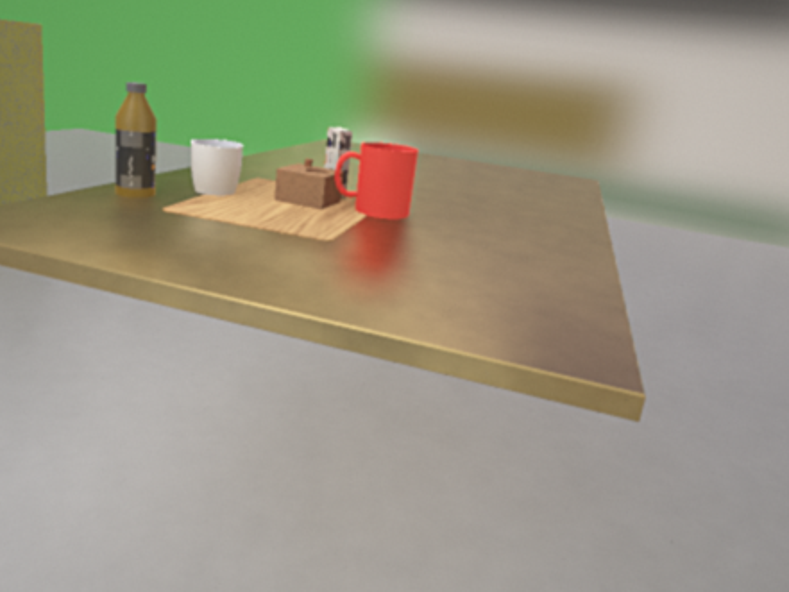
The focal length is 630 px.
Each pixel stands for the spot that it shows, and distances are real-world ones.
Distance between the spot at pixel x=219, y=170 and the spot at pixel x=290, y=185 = 123 mm
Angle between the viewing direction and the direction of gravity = 70 degrees
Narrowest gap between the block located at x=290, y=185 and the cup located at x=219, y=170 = 69 mm
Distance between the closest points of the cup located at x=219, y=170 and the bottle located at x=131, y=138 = 62 mm
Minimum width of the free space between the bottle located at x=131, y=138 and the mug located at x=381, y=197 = 296 mm
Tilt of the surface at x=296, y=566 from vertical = 90 degrees
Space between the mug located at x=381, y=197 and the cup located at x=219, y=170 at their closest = 169 mm
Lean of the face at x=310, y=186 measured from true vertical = 0 degrees
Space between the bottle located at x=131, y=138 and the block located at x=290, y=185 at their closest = 198 mm
